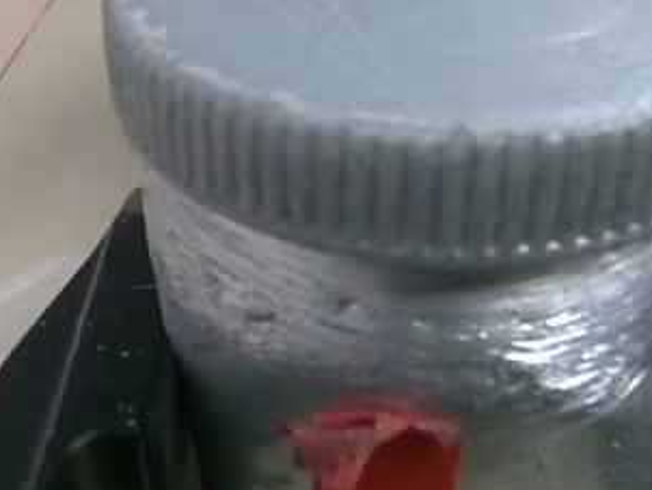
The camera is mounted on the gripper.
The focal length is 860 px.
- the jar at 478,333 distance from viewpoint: 55 millimetres
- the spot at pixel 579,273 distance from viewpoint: 54 millimetres
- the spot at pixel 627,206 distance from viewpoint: 52 millimetres
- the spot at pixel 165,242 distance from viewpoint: 62 millimetres
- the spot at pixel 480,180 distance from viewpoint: 50 millimetres
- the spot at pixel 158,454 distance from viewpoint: 63 millimetres
